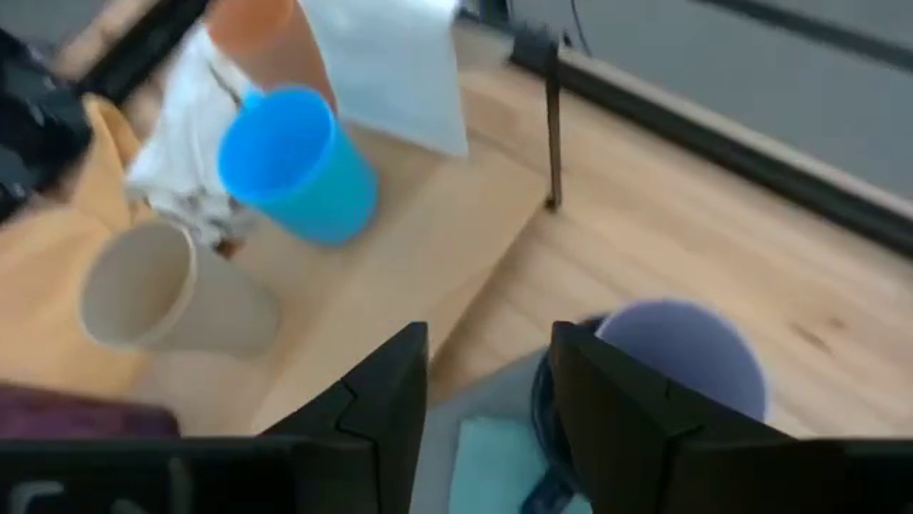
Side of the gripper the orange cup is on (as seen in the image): left
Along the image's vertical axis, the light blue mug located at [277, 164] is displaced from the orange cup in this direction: down.
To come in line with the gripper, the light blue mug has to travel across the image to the right.
